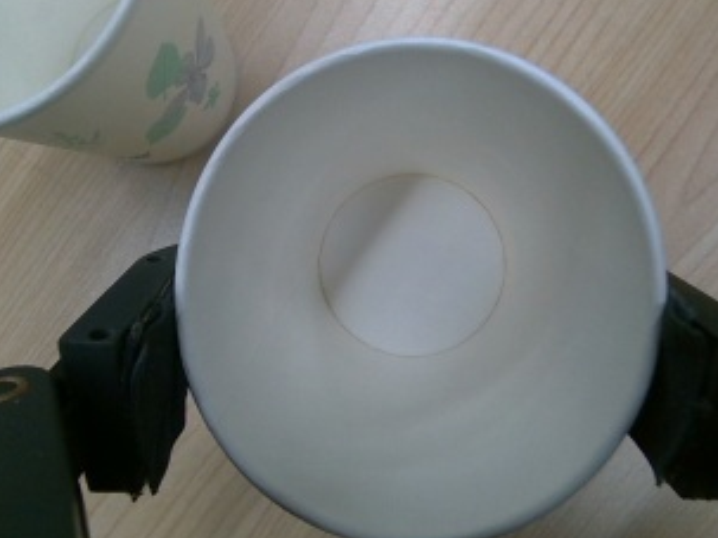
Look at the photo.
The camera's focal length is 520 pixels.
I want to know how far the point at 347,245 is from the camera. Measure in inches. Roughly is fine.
Around 6 in.

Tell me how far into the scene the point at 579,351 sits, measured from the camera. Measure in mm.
Close to 93 mm.

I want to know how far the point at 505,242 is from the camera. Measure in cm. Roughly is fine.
Close to 13 cm.

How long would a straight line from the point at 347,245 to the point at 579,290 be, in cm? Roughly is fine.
Around 7 cm, point to point.

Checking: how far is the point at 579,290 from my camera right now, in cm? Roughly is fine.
Estimated at 10 cm.

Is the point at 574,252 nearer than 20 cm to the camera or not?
Yes

